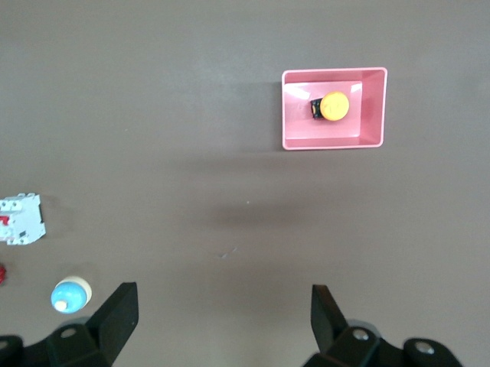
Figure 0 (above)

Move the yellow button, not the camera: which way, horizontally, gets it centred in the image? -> left
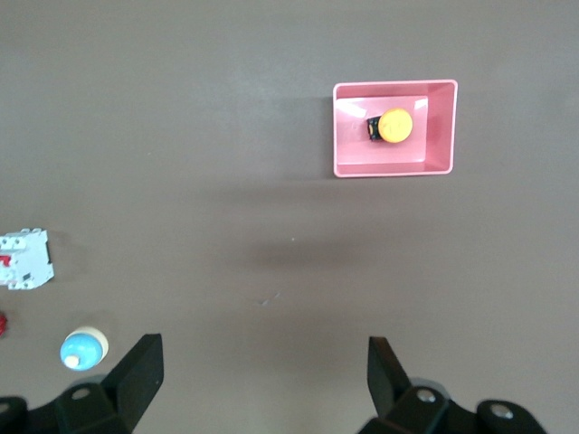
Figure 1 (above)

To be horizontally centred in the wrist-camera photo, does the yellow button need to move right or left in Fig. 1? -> left
